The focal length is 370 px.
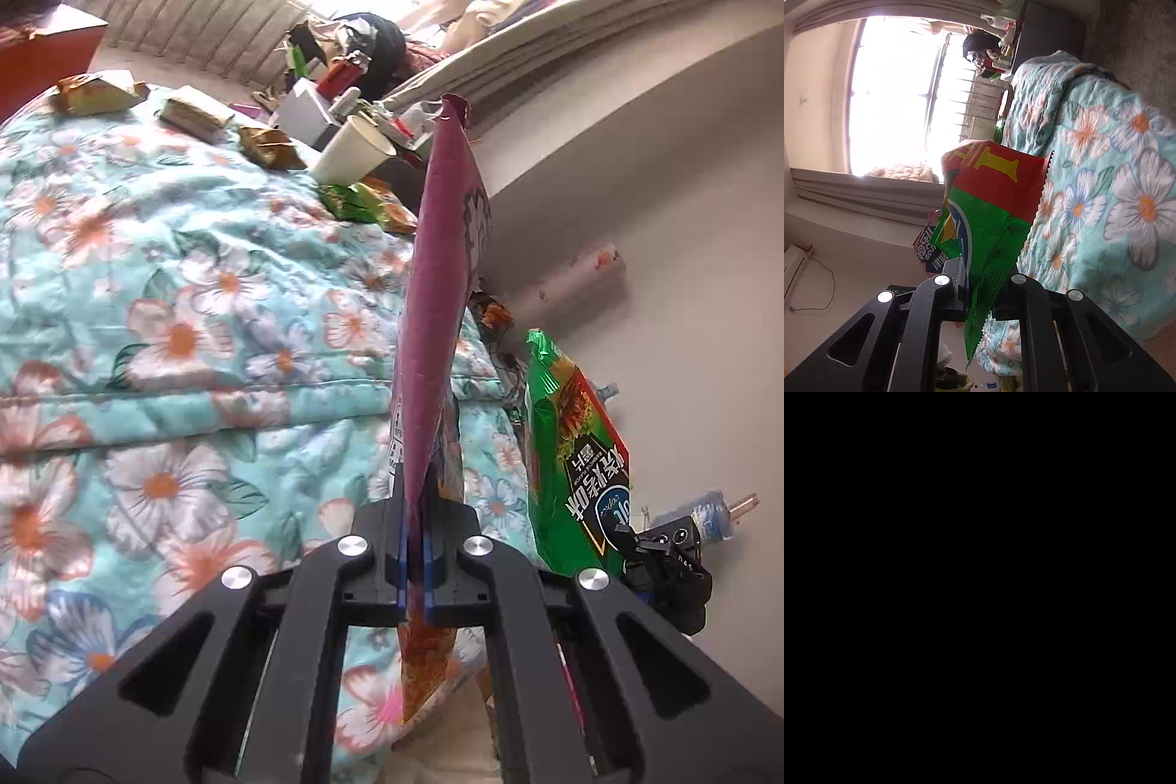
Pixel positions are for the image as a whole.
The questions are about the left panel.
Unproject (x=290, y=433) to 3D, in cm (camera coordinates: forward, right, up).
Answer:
(22.5, -6.4, -2.6)

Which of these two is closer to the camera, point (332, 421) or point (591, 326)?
point (332, 421)

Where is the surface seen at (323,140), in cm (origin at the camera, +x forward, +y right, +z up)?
(84.6, -20.1, 69.4)

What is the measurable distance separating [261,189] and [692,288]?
180.9 centimetres

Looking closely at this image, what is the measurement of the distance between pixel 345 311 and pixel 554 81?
1.516 m

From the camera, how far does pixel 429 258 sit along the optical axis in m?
0.080

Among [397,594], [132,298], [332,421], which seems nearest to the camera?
[397,594]

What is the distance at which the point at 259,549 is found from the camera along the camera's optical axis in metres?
0.174

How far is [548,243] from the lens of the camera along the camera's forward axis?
1.682 metres

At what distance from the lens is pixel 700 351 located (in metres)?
1.254

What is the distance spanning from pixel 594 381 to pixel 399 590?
5.968 feet

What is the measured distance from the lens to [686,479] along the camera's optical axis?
1.316 m

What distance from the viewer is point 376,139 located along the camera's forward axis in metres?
0.372

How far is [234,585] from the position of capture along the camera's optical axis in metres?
0.067

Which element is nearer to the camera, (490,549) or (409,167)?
(490,549)

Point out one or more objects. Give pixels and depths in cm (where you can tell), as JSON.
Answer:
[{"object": "floral quilt", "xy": [144, 338], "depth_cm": 16.7}, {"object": "purple snack bag", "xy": [437, 338], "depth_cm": 8.4}, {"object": "white paper cup", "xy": [351, 151], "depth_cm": 34.8}, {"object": "cluttered stand", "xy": [349, 60]}, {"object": "green bag", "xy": [580, 446]}, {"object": "green packet", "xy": [363, 205], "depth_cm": 40.5}]

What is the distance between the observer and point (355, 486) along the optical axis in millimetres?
241
